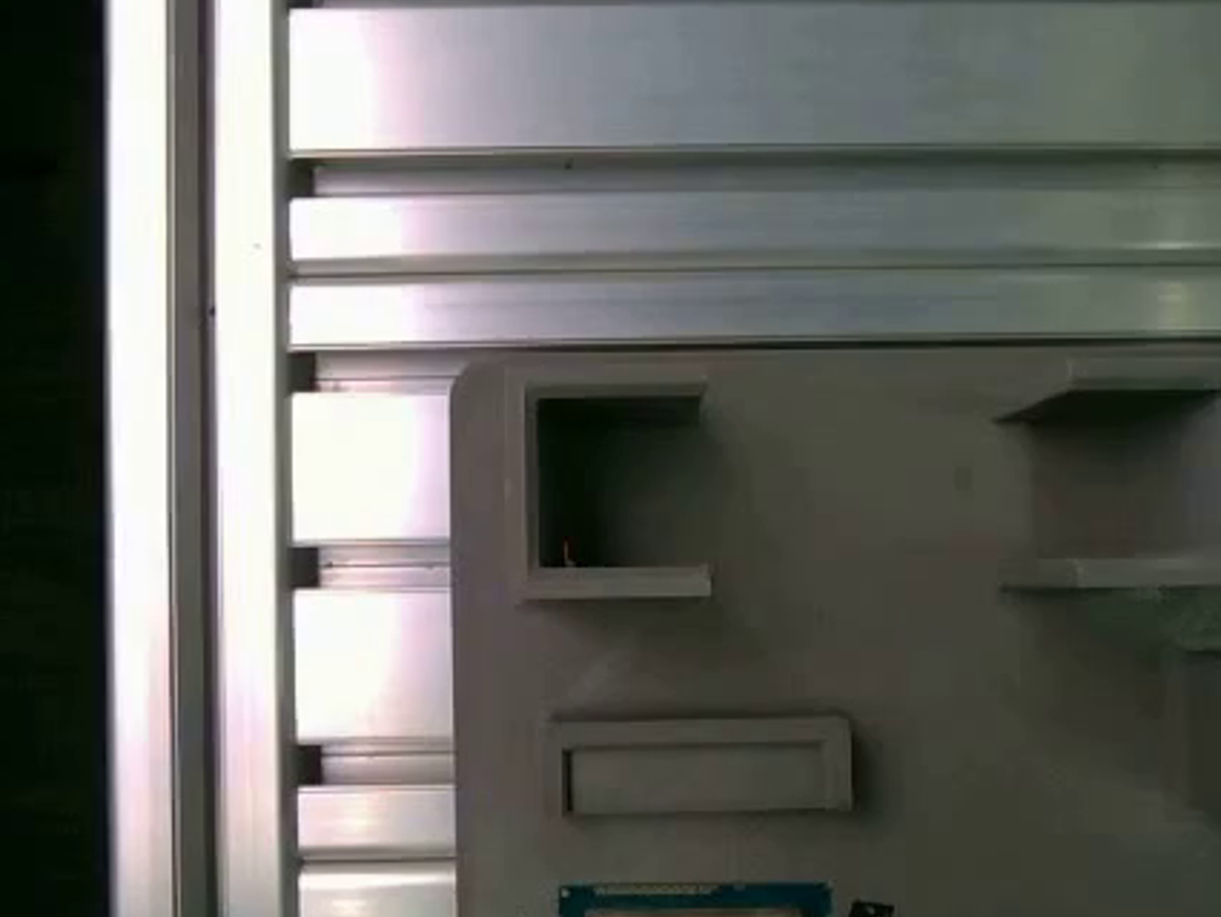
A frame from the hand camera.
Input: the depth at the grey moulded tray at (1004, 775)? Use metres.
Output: It's roughly 0.226 metres from the lens.
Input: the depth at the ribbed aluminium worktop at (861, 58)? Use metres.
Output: It's roughly 0.236 metres from the lens.
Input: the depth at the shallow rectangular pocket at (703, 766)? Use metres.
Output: It's roughly 0.215 metres from the lens.
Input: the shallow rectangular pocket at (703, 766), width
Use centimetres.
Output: 1.8 centimetres or so.
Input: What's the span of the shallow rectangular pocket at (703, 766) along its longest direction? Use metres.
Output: It comes to about 0.055 metres.
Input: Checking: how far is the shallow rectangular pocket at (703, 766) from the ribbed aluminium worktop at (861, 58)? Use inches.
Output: roughly 5.9 inches
